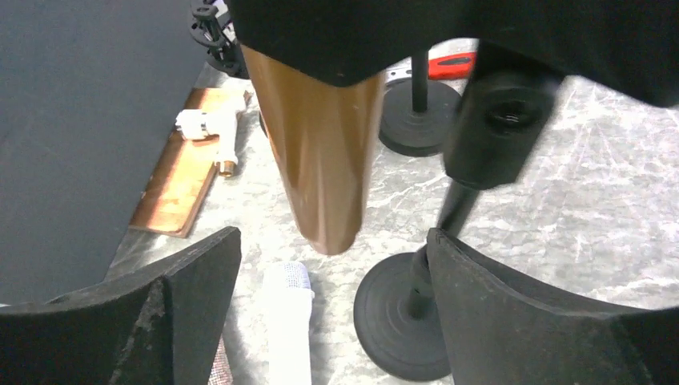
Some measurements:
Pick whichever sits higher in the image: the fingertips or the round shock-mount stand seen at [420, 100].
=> The round shock-mount stand seen at [420, 100] is higher in the image.
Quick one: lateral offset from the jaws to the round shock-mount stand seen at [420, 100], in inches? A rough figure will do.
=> In the left-right direction, the round shock-mount stand seen at [420, 100] is displaced from the claw by 3 in to the right.
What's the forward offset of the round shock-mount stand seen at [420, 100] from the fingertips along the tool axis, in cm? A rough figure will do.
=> The axial distance from the jaws to the round shock-mount stand seen at [420, 100] is 25 cm.
